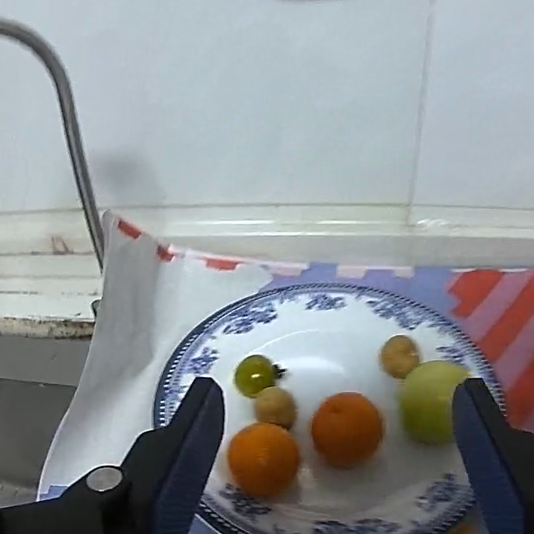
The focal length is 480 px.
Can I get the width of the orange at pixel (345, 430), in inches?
1.5 inches
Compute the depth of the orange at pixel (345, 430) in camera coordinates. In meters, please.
0.244 meters
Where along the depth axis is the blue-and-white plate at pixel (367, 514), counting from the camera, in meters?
0.228 meters
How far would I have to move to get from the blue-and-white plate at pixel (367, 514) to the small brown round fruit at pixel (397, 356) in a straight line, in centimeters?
10.7 centimeters
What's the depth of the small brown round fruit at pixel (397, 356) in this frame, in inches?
11.9 inches
